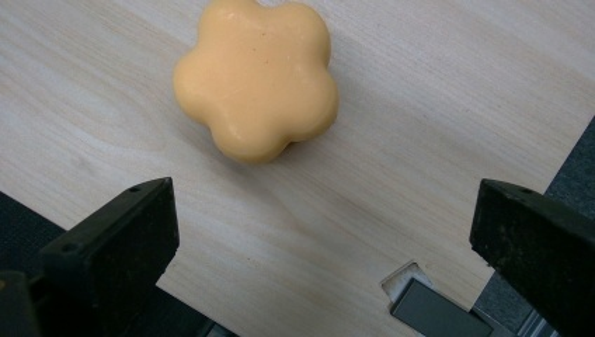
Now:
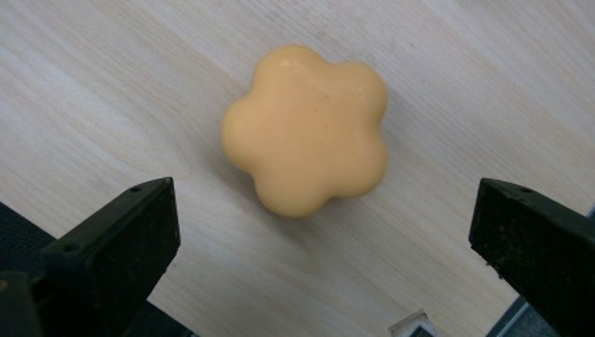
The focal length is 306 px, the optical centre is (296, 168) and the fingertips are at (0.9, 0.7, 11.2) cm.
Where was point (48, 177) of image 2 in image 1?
[37, 162]
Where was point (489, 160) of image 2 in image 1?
[460, 94]
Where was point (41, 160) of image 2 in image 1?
[30, 147]
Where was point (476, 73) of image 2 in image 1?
[432, 9]
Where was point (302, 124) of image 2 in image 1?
[243, 64]
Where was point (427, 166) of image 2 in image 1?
[394, 108]
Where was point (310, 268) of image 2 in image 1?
[290, 226]
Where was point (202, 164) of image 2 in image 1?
[173, 133]
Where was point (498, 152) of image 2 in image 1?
[468, 84]
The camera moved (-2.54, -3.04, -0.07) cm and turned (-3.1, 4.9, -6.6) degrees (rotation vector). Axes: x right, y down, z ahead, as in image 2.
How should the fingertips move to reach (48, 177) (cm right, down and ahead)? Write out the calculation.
Match in image 1: (37, 162)
Lens distortion: small
With the camera's turn undone = (37, 162) rotated by (3.1, -4.9, 6.6) degrees = (-9, 110)
Shift in y = 110 − 177 = -67 px
Pixels from centre = 110 − 168 = -58 px
Depth = (focal length × move down − pixels from centre × move ahead) ÷ shift = (306 × (-3.04) − (-58) × (-0.07)) ÷ (-67) = (-930.24 − 4.06) ÷ (-67) = -934.3 ÷ (-67) = 13.9 cm
Right of the camera = (x − centre x) × depth ÷ focal length = (48 − 296) × 13.9 ÷ 306 = -11.3 cm
Down from the camera = (y − centre y) × depth ÷ focal length = (177 − 168) × 13.9 ÷ 306 = 0.4 cm
From the fingertips = (right, down, depth) − fingertips = (-11.3, 0.4, 13.9) − (0.9, 0.7, 11.2) = (-12.2, -0.3, 2.7) cm
Between the fingers? no
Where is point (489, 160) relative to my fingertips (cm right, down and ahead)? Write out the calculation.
Match in image 1: (460, 94)
Lens distortion: small
With the camera's turn undone = (460, 94) rotated by (3.1, -4.9, 6.6) degrees = (438, 97)
Shift in y = 97 − 160 = -63 px
Pixels from centre = 97 − 168 = -71 px
Depth = (focal length × move down − pixels from centre × move ahead) ÷ shift = (306 × (-3.04) − (-71) × (-0.07)) ÷ (-63) = (-930.24 − 4.97) ÷ (-63) = -935.21 ÷ (-63) = 14.8 cm
Right of the camera = (x − centre x) × depth ÷ focal length = (489 − 296) × 14.8 ÷ 306 = 9.3 cm
Down from the camera = (y − centre y) × depth ÷ focal length = (160 − 168) × 14.8 ÷ 306 = -0.4 cm
From the fingertips = (right, down, depth) − fingertips = (9.3, -0.4, 14.8) − (0.9, 0.7, 11.2) = (8.4, -1.1, 3.6) cm
Between the fingers? no
